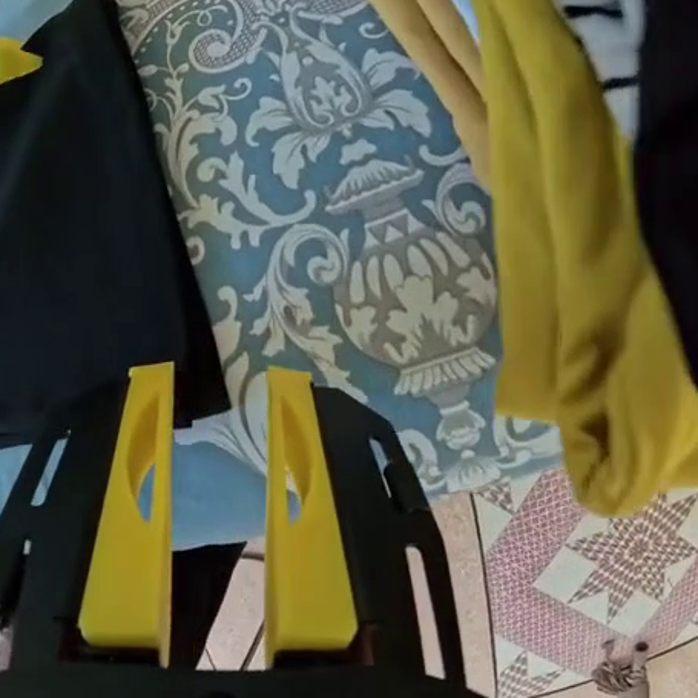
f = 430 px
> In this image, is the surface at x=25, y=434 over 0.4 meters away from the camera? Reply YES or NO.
NO.
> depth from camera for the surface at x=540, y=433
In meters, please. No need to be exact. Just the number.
0.19
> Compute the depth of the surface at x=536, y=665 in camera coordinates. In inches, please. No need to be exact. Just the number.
29
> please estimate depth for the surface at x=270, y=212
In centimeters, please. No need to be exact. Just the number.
20
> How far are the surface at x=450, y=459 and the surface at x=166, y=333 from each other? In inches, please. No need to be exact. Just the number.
6
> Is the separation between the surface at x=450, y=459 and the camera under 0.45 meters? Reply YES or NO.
YES.
